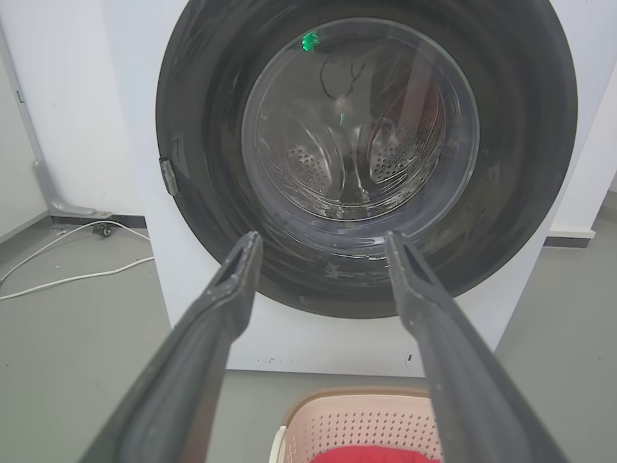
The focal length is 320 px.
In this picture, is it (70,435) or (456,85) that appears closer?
(456,85)

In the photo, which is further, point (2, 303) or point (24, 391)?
point (2, 303)

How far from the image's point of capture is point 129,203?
47.12 inches

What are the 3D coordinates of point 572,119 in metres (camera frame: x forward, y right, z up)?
(0.321, 0.296, 0.126)

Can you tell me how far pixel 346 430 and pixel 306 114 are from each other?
515 millimetres

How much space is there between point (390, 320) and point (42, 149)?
127.6 cm

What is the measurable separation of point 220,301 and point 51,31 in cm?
124.9

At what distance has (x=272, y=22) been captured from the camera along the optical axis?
337 mm

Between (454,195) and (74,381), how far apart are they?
32.56 inches

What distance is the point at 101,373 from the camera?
2.299 ft

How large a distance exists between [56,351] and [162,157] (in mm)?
639

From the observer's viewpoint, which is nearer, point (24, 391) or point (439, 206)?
point (439, 206)

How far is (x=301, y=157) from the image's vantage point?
476mm

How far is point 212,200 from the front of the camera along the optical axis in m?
0.441

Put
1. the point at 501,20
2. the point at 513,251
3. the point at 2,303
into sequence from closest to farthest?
the point at 501,20
the point at 513,251
the point at 2,303

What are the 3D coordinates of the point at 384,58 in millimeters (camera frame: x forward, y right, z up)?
(370, 92, 213)

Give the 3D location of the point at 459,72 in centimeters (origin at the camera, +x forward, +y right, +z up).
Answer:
(34.3, 17.4, 18.5)

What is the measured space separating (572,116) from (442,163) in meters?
0.158

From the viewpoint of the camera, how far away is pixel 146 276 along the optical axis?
0.993 metres

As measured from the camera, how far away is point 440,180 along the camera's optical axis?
1.452ft

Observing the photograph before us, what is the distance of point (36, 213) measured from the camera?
1.138 metres

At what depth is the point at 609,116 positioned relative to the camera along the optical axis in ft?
2.977

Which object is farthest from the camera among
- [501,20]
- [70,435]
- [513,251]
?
[70,435]
